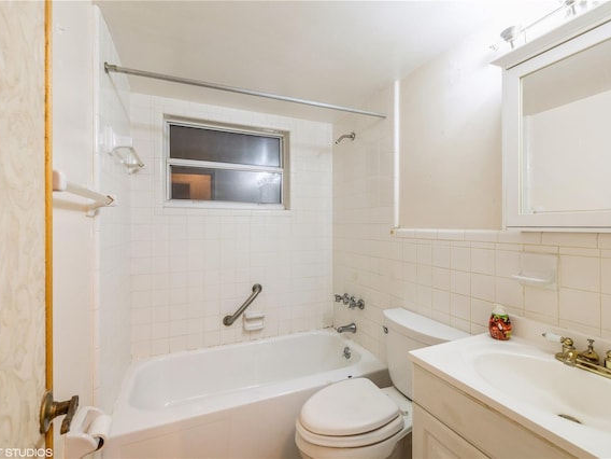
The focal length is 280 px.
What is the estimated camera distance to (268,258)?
231 cm

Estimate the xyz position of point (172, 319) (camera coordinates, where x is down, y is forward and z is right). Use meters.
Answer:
(0.66, 2.04, -0.97)

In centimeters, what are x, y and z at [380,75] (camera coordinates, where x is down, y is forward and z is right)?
(-96, 173, 47)

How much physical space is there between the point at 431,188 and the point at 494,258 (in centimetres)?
52

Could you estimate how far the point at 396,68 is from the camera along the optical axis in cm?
164

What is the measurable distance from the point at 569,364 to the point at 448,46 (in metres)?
1.49

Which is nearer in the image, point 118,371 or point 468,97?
point 468,97

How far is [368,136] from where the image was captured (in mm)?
2044

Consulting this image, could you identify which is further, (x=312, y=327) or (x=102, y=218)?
(x=312, y=327)

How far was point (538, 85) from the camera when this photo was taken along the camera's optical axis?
1.01m

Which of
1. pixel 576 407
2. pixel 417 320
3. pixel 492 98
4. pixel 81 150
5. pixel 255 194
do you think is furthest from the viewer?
pixel 255 194

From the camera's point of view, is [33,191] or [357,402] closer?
[33,191]

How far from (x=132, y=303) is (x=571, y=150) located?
2.48 meters

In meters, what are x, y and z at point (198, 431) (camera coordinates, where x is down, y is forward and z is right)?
(0.97, 1.34, -0.51)

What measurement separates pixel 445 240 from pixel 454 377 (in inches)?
30.1

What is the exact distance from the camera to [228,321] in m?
2.15

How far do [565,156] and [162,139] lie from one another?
7.45 feet

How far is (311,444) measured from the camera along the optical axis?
45.3 inches

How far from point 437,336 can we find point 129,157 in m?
2.01

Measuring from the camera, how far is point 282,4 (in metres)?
1.18

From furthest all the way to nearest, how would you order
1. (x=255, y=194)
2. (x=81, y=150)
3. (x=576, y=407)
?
(x=255, y=194) > (x=81, y=150) > (x=576, y=407)

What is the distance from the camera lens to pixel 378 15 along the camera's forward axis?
123 cm

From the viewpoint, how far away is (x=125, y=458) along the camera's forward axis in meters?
1.24
